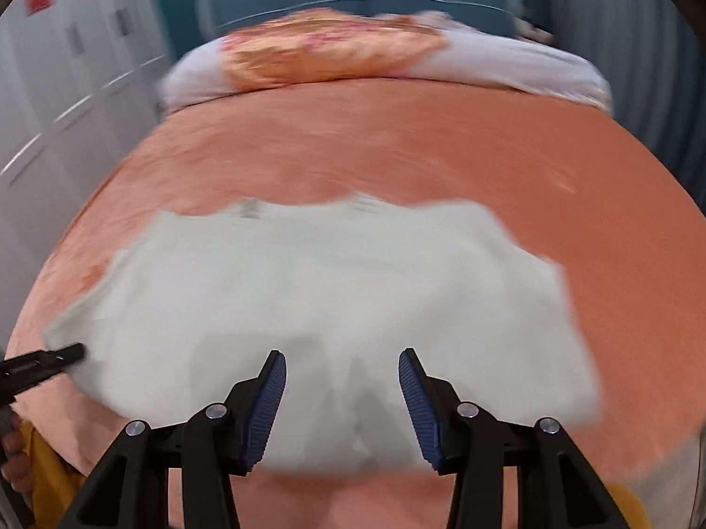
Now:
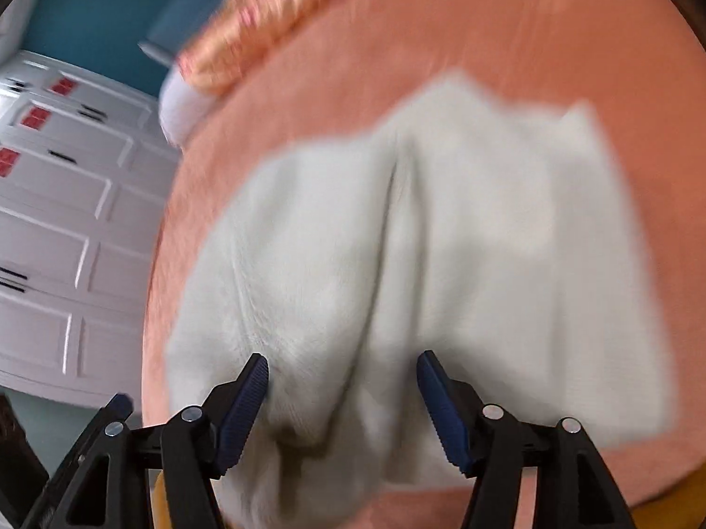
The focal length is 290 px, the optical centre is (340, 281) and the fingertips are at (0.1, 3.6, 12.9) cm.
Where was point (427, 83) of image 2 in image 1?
[458, 200]
